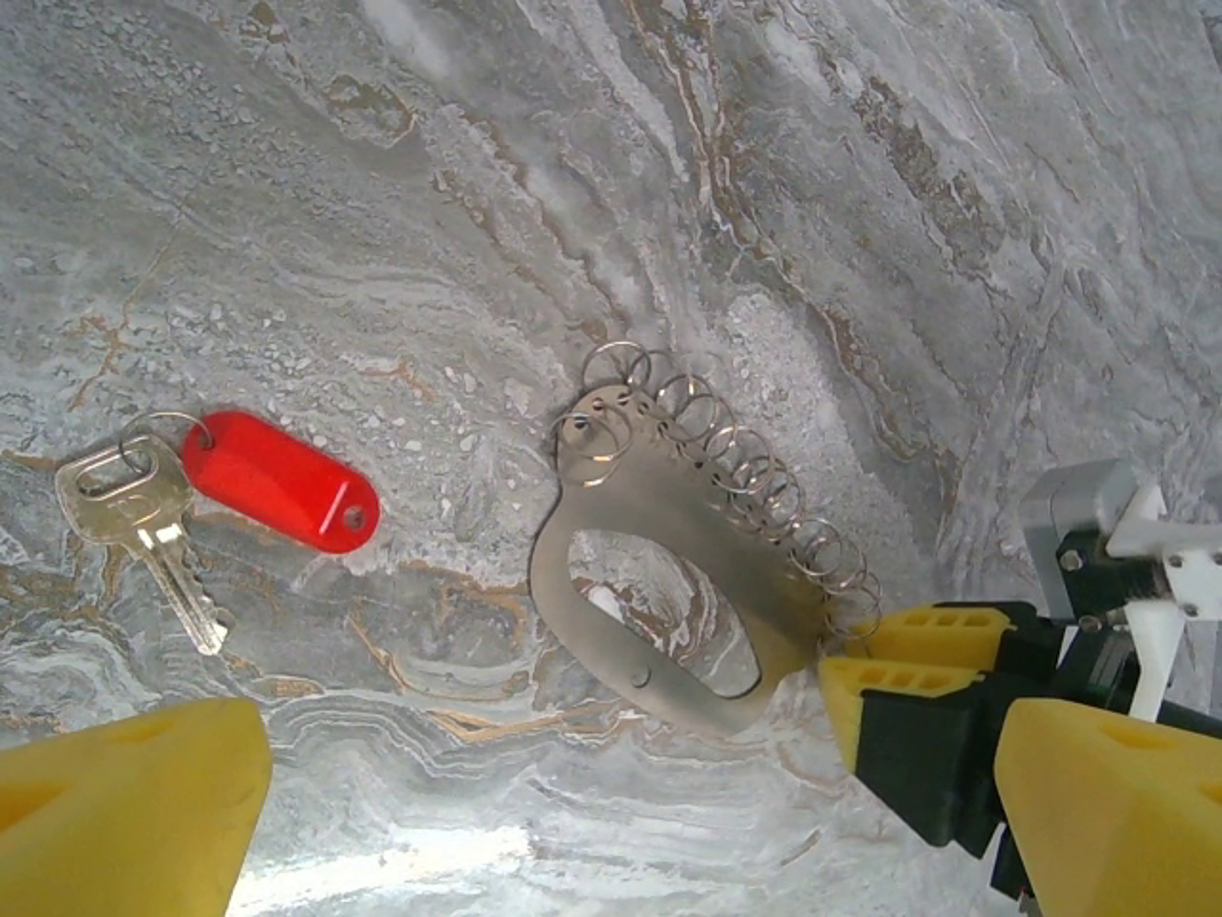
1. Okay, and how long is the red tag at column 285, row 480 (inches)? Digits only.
1.9
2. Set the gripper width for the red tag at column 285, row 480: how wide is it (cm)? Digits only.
2.2
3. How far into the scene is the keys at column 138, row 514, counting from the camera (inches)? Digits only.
6.6
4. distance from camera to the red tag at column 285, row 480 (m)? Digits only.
0.181
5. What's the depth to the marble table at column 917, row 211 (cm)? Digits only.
33.0
